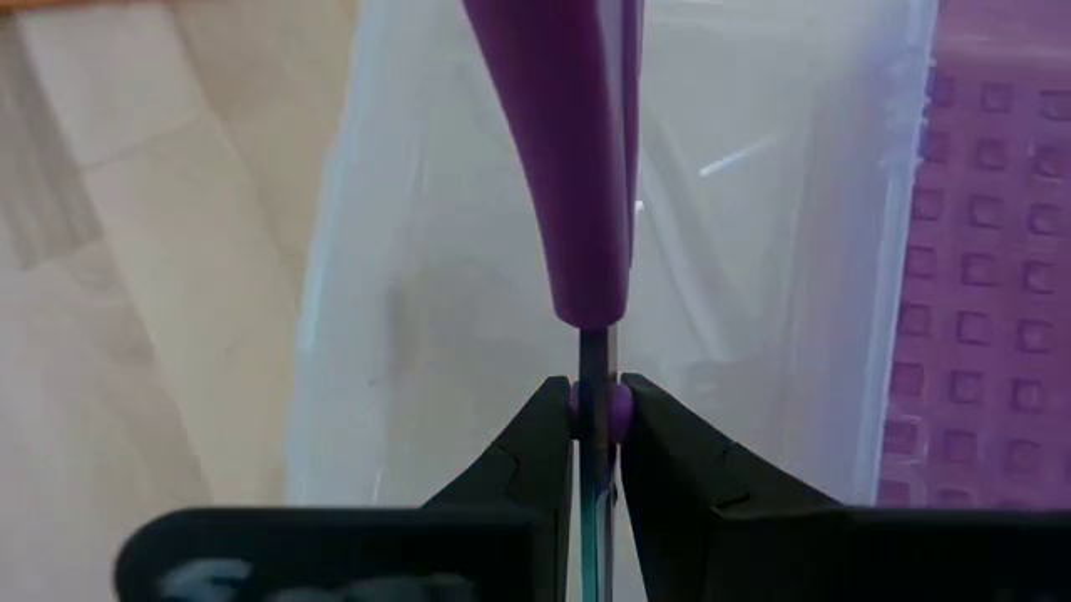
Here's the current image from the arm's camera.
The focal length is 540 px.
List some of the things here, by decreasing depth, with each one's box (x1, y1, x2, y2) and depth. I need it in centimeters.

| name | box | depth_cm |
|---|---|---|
| clear plastic container | [288, 0, 935, 505] | 16.3 |
| purple plastic basket | [879, 0, 1071, 508] | 14.6 |

